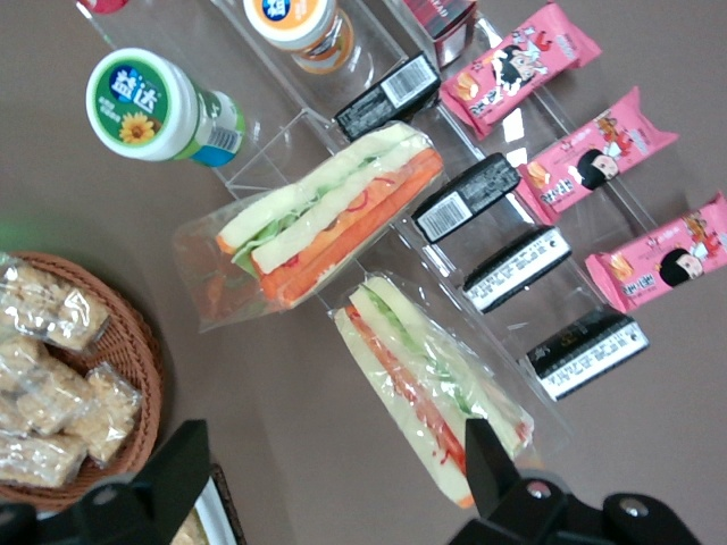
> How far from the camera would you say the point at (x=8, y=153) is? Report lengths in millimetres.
502
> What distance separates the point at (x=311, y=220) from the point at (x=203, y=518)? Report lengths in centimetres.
41.4
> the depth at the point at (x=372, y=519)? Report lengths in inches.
19.5
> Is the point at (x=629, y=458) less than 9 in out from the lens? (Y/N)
N.
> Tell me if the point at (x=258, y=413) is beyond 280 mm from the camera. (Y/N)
Y.
